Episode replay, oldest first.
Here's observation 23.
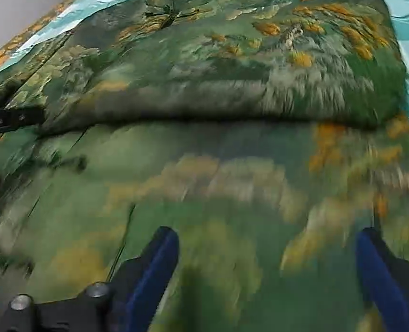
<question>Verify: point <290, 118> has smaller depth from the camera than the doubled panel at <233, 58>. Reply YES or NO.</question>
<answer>YES</answer>
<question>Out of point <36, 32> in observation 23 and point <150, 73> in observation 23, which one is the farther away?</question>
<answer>point <36, 32> in observation 23</answer>
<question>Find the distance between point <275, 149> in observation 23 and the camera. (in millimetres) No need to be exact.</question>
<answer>177 mm</answer>
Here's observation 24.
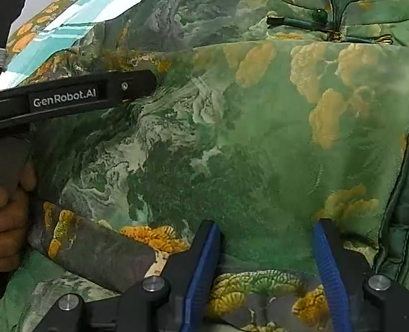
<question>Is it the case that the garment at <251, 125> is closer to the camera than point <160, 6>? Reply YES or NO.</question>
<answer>YES</answer>
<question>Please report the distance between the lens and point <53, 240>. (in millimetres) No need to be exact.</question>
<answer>145 mm</answer>
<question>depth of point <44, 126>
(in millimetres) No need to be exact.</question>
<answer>183 mm</answer>
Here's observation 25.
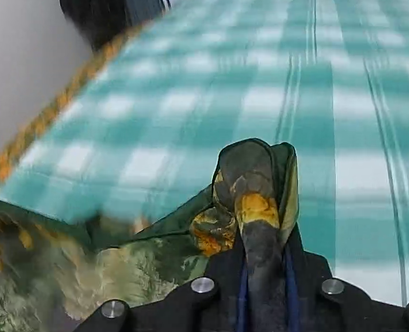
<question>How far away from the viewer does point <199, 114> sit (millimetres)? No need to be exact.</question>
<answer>553 mm</answer>
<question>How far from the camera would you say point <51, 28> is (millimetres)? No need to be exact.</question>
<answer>2003 mm</answer>
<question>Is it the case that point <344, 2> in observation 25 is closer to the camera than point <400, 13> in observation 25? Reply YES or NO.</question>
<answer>NO</answer>
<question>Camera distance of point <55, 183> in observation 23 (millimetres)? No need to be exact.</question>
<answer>207 mm</answer>
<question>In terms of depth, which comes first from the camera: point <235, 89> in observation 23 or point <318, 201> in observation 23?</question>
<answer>point <318, 201> in observation 23</answer>
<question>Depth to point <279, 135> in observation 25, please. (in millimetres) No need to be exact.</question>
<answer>458 mm</answer>
